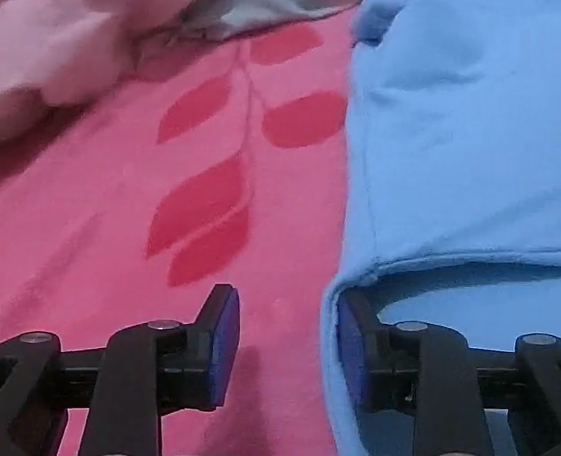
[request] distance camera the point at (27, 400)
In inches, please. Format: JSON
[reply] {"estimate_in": 3.3}
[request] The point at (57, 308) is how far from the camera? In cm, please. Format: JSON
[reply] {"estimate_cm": 22.8}
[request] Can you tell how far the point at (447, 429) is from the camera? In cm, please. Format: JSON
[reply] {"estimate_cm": 7.7}
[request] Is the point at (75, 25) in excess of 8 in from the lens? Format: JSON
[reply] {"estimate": true}
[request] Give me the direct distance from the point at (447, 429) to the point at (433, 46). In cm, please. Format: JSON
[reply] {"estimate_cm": 21.3}
